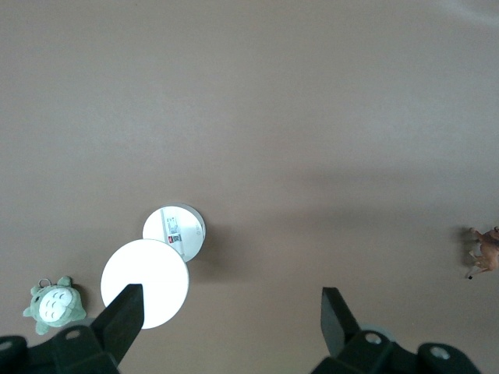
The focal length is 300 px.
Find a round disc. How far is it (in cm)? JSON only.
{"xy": [148, 262], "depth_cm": 40.9}
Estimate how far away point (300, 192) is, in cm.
61.5
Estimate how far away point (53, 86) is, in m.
0.576
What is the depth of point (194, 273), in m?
0.634
